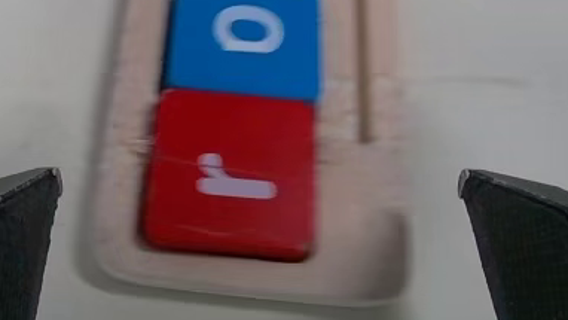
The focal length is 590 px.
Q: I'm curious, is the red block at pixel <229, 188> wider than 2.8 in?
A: nope
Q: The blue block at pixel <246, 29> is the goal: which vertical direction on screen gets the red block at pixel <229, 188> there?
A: up
